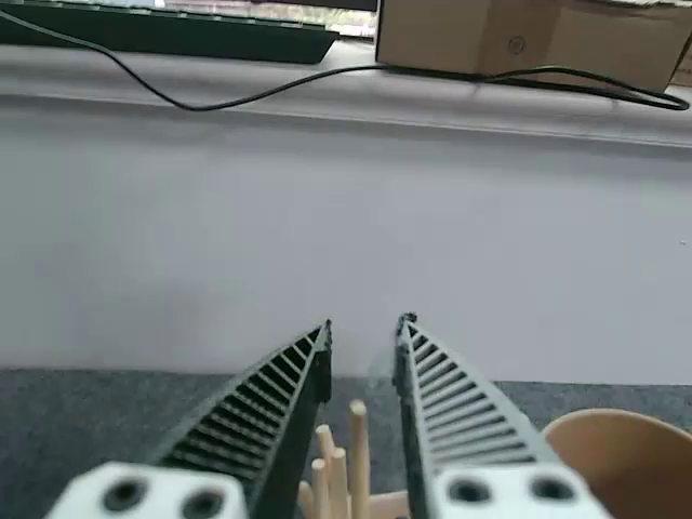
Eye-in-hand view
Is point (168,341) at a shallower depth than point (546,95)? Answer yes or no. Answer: No.
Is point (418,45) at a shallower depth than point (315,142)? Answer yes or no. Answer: Yes.
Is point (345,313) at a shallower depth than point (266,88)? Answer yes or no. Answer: No.
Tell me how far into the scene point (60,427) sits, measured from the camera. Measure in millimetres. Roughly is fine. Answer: 378 millimeters.
